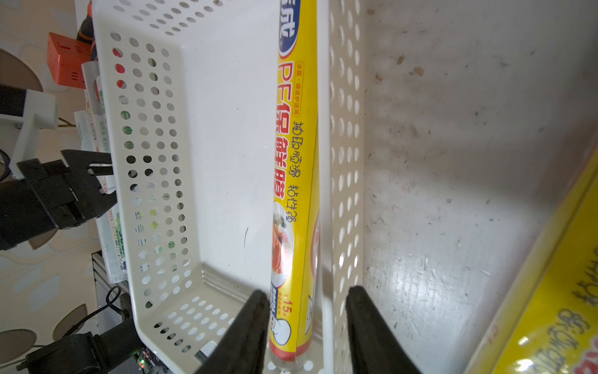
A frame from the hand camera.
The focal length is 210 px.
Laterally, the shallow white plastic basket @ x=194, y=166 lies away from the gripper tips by 5.6 inches to the left.
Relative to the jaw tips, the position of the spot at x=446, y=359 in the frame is lower.
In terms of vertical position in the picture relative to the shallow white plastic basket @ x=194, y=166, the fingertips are further down.
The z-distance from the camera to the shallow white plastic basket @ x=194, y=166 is 10.7 inches.
